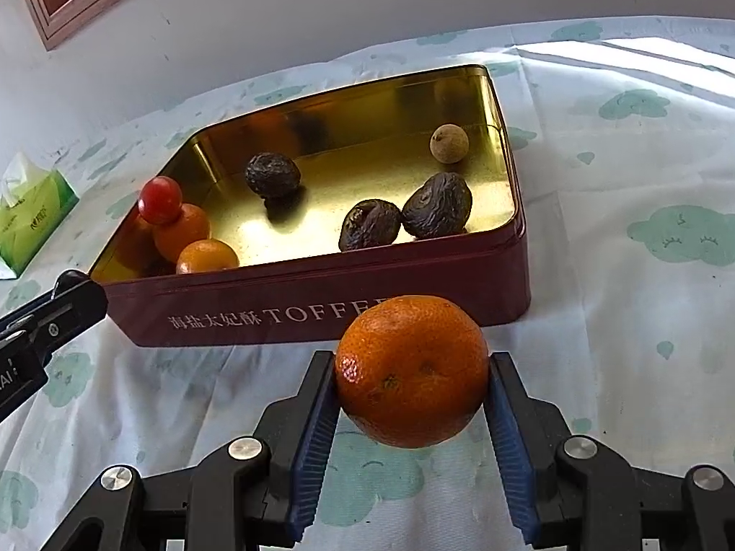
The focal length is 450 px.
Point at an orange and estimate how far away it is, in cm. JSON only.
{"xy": [412, 360], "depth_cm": 10.3}
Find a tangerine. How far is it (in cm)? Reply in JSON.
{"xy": [191, 227], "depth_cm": 26.1}
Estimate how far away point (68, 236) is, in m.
0.375
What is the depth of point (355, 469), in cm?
15.1
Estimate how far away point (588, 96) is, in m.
0.315
